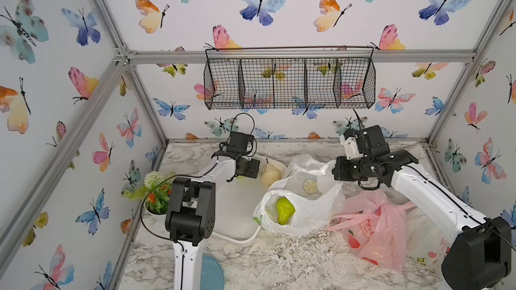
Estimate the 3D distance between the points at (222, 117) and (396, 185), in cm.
81.4
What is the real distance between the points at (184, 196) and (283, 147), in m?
0.658
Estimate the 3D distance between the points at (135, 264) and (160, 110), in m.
0.599
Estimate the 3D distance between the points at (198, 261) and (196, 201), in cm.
14.0
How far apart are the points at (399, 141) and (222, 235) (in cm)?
85.5
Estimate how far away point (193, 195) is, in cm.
64.3
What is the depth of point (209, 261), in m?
0.882
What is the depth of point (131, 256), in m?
0.907
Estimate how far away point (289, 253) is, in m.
0.911
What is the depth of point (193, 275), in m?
0.632
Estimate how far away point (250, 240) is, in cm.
86.4
